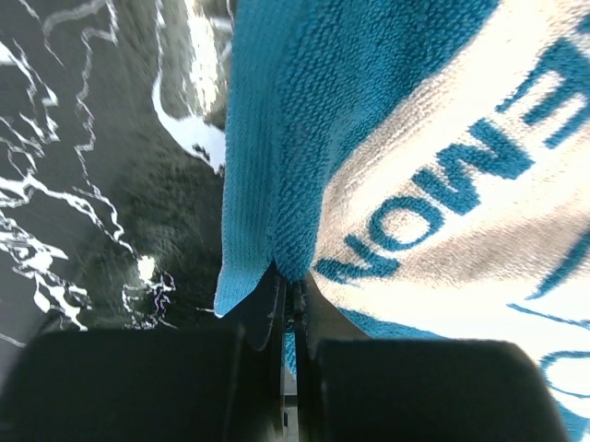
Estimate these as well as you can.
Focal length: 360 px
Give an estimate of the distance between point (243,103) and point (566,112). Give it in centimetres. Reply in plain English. Point (243,103) and point (566,112) sit about 9 centimetres from each other.
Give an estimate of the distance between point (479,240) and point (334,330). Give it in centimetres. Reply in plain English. Point (479,240) and point (334,330) sit about 8 centimetres from each other.
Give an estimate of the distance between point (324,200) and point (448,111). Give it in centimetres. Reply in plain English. Point (324,200) and point (448,111) sit about 5 centimetres from each other.
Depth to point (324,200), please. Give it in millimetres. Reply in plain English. Seen from the camera, point (324,200) lies at a depth of 124 millimetres.
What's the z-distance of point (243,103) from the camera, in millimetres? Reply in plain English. The distance between the lens and point (243,103) is 100 millimetres.
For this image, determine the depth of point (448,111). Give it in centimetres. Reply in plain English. Relative to the camera, point (448,111) sits at a depth of 10 centimetres.
